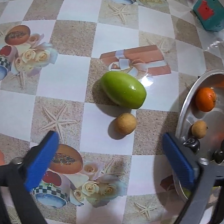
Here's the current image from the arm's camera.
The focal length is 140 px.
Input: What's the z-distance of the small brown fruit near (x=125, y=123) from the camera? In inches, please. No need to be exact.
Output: Around 6 in
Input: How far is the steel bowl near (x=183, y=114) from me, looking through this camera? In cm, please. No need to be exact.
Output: Around 15 cm
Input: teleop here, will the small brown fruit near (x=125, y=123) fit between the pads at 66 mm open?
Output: Yes
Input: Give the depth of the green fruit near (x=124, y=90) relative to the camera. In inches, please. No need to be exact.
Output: Around 6 in
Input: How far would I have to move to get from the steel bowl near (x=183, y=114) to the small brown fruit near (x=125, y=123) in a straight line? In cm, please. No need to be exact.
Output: Around 7 cm
